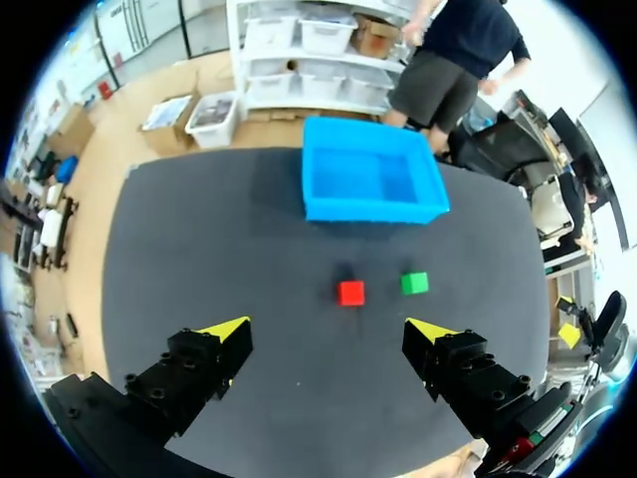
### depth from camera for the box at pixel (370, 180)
The box at pixel (370, 180) sits about 36.4 centimetres away.

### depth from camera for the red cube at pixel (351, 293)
The red cube at pixel (351, 293) sits about 27.3 centimetres away.

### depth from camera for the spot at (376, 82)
The spot at (376, 82) sits about 106.9 centimetres away.

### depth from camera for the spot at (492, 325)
The spot at (492, 325) sits about 32.2 centimetres away.

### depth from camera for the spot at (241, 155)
The spot at (241, 155) sits about 34.3 centimetres away.

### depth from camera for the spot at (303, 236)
The spot at (303, 236) sits about 31.5 centimetres away.

